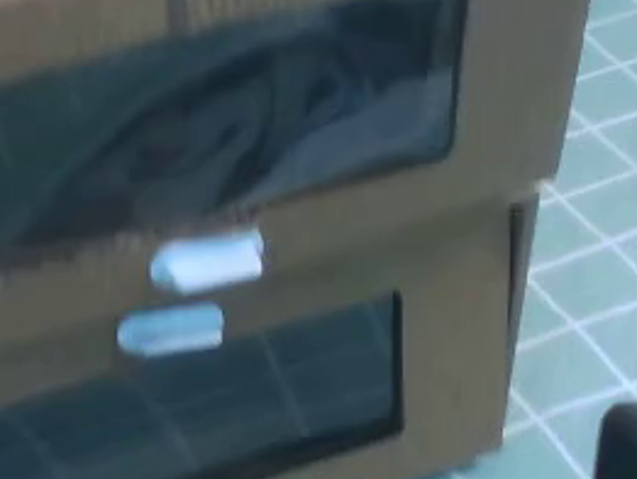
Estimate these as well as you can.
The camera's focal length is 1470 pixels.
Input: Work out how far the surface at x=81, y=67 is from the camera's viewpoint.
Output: Approximately 402 millimeters
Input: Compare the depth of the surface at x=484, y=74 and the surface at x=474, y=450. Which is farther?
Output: The surface at x=474, y=450
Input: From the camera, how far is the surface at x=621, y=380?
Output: Approximately 649 millimeters
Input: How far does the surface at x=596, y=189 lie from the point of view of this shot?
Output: Approximately 740 millimeters
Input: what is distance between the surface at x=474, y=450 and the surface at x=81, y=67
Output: Approximately 273 millimeters
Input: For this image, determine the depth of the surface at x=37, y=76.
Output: Approximately 397 millimeters
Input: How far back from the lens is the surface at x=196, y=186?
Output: Approximately 449 millimeters
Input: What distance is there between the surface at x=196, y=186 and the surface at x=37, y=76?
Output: Approximately 71 millimeters
